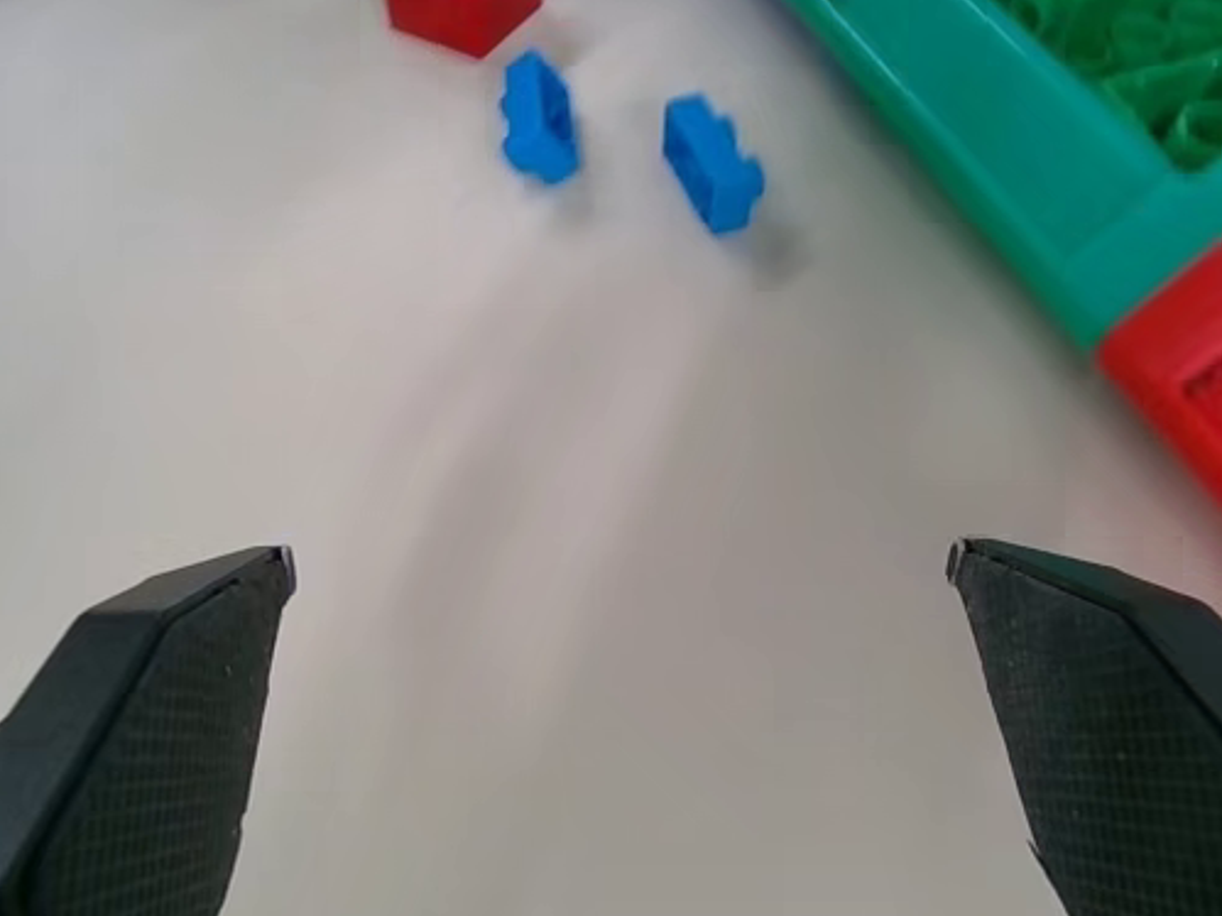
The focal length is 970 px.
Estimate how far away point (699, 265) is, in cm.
21.1
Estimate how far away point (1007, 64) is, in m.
0.18
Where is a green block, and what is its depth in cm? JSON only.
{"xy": [1201, 104], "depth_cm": 17.6}
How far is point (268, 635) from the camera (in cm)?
9.4
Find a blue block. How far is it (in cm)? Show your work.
Pixel: (723, 184)
Endpoints: (674, 101), (748, 220)
Size in the image = √((748 - 674)² + (220 - 101)²) = 140 px
Actual size ≈ 3.2 cm
Depth = focal length · actual size / size in the image = 970 · 3.2 / 140 = 22.2 cm
